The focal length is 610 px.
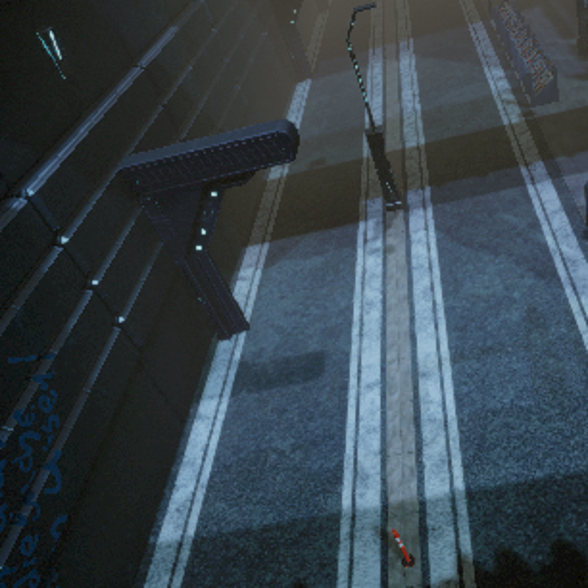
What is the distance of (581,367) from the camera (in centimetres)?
1128

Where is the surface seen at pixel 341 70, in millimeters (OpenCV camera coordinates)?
(2401, -10730, 29501)

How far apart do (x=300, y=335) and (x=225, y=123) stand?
7.96 m

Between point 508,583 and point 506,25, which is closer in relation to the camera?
point 508,583

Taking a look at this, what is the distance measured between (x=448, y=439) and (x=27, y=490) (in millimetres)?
6742

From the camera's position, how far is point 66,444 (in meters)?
10.4

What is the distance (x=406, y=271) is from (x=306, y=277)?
2.87 metres

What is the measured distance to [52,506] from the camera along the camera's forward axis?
987cm

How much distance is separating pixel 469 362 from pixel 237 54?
14.7 m

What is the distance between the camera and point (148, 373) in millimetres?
13352

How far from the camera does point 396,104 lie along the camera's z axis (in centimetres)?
2417

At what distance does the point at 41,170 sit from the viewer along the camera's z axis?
11.5 m

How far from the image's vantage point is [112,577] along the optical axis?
11.0 m

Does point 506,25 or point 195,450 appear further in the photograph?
point 506,25

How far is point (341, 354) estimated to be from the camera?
46.4 ft

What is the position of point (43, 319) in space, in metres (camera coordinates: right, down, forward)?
(-3.72, 0.39, 10.51)

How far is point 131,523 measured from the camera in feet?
38.7

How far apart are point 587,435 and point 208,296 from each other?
30.0ft

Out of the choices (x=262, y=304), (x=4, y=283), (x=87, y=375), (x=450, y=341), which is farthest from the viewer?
(x=262, y=304)

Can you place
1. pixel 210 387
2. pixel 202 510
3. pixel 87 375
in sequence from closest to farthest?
pixel 87 375 → pixel 202 510 → pixel 210 387

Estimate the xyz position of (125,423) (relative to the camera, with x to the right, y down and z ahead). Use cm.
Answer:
(-295, 239, 1225)

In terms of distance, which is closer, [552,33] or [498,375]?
[498,375]

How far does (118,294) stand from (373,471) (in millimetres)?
5831
